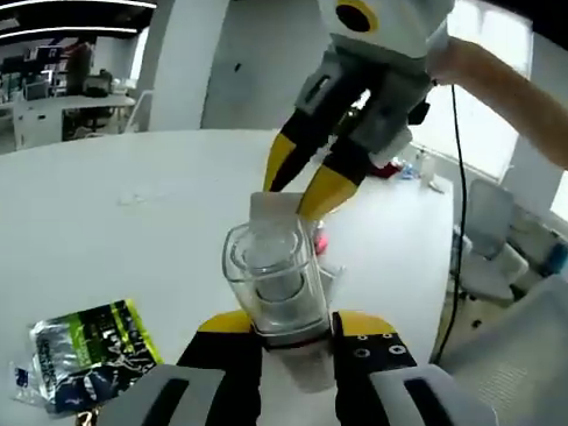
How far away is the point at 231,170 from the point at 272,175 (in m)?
0.581

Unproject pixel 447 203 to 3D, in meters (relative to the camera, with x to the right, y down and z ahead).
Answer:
(0.776, -0.038, 0.990)

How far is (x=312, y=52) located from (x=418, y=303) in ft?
9.234

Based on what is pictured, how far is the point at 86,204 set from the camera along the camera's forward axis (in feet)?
1.259

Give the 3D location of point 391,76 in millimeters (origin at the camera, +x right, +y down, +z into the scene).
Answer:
(68, -87, 129)

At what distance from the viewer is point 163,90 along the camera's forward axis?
225.8 cm

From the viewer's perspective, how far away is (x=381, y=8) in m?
0.082

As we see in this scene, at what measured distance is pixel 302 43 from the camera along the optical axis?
239.4cm

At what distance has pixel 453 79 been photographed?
0.144 meters

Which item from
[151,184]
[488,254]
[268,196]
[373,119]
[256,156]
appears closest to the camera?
[373,119]

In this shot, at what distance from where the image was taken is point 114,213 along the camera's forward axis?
39.1cm

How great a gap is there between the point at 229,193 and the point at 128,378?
1.535 ft

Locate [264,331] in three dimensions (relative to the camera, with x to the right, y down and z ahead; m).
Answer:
(-0.007, 0.042, 0.081)

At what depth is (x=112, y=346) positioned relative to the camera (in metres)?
0.186

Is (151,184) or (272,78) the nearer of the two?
(151,184)

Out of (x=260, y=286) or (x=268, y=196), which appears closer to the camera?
(x=260, y=286)

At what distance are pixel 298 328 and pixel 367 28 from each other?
150 millimetres

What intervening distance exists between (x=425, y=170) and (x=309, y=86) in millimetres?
1488

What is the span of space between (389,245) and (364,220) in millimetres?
113

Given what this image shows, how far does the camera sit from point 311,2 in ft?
7.091

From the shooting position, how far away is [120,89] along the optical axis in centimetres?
348.3

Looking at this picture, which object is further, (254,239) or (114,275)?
(114,275)

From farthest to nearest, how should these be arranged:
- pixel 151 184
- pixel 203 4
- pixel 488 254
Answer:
pixel 203 4 > pixel 488 254 > pixel 151 184
